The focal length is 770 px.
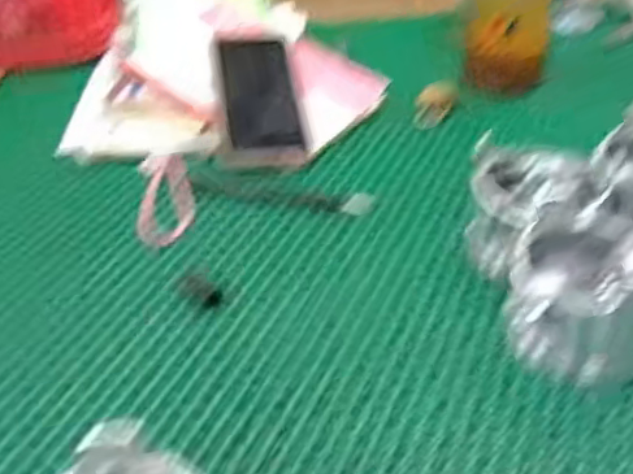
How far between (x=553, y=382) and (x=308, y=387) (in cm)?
13.8

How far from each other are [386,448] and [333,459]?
0.094 ft

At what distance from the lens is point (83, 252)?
565mm

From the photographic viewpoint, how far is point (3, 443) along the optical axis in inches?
16.47

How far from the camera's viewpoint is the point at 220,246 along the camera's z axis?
0.554 metres

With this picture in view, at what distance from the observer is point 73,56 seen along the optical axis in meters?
0.827

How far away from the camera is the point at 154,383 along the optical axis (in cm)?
44.9

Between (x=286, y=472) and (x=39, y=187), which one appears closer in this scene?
(x=286, y=472)

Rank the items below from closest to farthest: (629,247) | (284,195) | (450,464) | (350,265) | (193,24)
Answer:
(450,464)
(629,247)
(350,265)
(284,195)
(193,24)

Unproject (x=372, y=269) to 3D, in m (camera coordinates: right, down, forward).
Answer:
(0.038, 0.022, 0.528)

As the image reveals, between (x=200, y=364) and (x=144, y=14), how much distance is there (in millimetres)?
458

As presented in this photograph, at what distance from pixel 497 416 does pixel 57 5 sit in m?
0.625

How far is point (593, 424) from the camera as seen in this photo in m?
0.412

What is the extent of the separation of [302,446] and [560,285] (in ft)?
0.548

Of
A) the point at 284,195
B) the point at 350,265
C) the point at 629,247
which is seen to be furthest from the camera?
the point at 284,195

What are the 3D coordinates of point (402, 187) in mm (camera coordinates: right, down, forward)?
(67, -39, 603)

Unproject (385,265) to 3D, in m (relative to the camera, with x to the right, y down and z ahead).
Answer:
(0.047, 0.020, 0.530)

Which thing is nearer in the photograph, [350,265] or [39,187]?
[350,265]

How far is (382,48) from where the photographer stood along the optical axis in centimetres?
78.5

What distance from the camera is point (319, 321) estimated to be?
1.603ft

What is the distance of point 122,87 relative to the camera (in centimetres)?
69.3

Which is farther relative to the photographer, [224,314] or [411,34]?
[411,34]

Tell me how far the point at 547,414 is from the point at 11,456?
0.954ft
